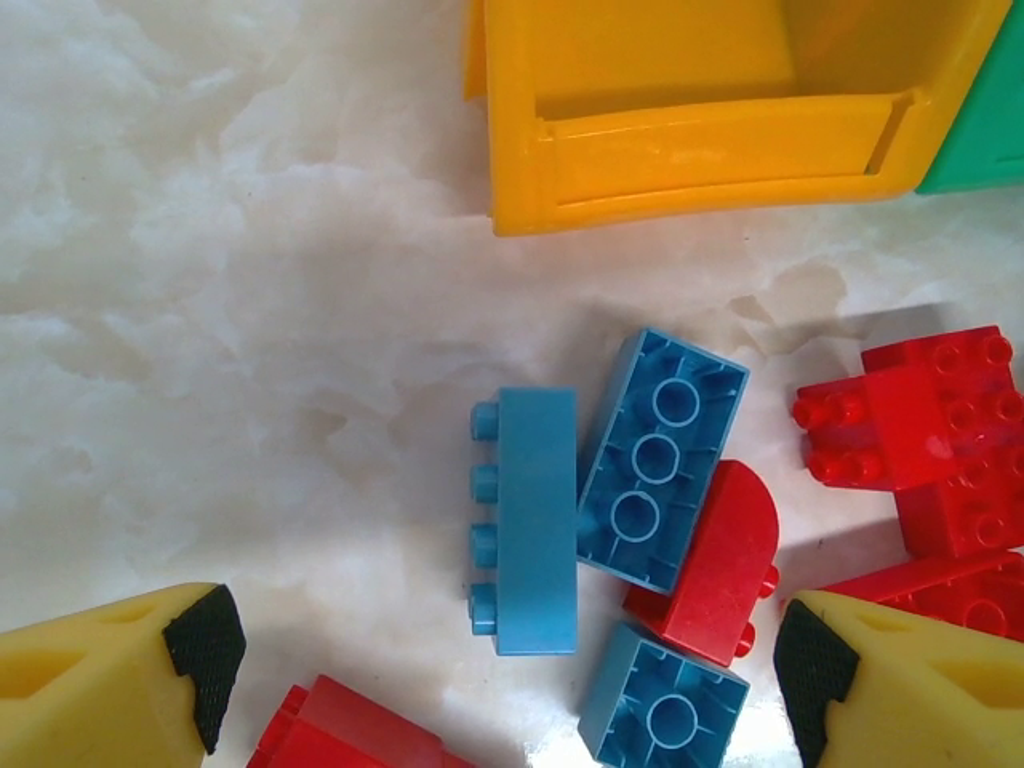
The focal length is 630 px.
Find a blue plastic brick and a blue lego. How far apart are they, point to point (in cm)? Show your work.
Blue plastic brick: pixel (669, 404), depth: about 17.3 cm
Blue lego: pixel (660, 708), depth: about 16.2 cm
Offset across the image: about 7.9 cm
Depth offset = 17.3 - 16.2 = 1.1 cm
Total distance = sqrt(offset across the image^2 + depth offset^2) = sqrt(7.9^2 + 1.1^2) = 8.0 cm
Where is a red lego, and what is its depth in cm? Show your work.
Location: (730, 572)
Edge pixels: (672, 643), (773, 503)
Apparent span = sqrt((773 - 672)^2 + (643 - 503)^2) = 173 px
Real span: about 4.3 cm
Distance = focal length * real span / apparent span = 630 * 4.3 / 173 = 15.7 cm
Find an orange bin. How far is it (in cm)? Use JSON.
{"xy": [628, 128], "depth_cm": 15.3}
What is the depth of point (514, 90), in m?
0.139
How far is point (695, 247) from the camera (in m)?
0.196
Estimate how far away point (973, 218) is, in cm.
20.8
